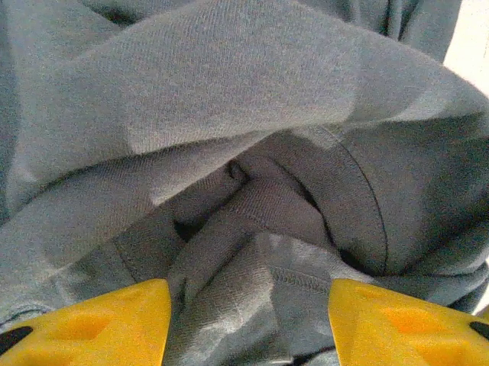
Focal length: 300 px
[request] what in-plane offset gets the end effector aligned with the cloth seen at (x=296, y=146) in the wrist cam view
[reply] right 21 millimetres / up 29 millimetres
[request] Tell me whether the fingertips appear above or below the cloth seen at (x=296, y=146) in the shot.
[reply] below
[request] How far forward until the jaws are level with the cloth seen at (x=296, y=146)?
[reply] 58 millimetres
